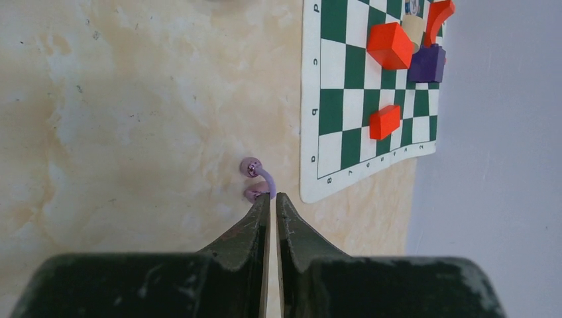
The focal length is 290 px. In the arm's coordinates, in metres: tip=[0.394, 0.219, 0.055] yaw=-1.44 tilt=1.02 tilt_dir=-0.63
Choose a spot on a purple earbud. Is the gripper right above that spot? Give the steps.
Purple earbud: pixel (252, 169)
Going straight down, the gripper lands at: (226, 185)
Gap right in the image ≈ 0.021 m
Gap up in the image ≈ 0.007 m
Image right, in the arm's axes = (cos(yaw), sin(yaw)) = (cos(-1.44), sin(-1.44)) = (0.130, -0.991)
Image up, in the arm's axes = (-sin(yaw), cos(yaw)) = (0.991, 0.130)
Move = gap right × image right + gap up × image up = 0.021 × (0.130, -0.991) + 0.007 × (0.991, 0.130) = (0.010, -0.020) m
Target = tip + move = (0.394, 0.219) + (0.010, -0.020) = (0.404, 0.199) m
Length of the move = √(0.010² + (-0.020)²) = 0.022 m
Lined up (within 0.02 m)? 0.022 ≥ 0.02, so no
